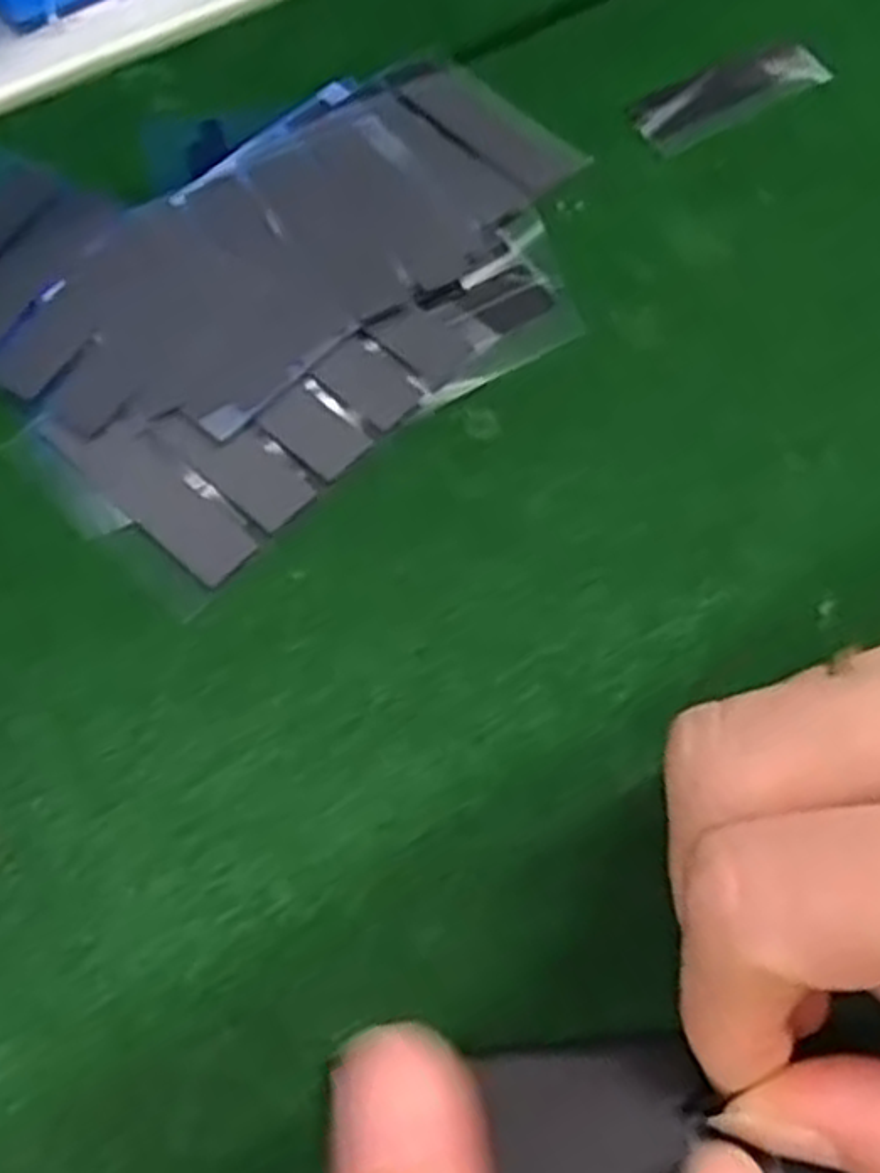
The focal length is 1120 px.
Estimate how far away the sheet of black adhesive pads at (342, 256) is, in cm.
23.2
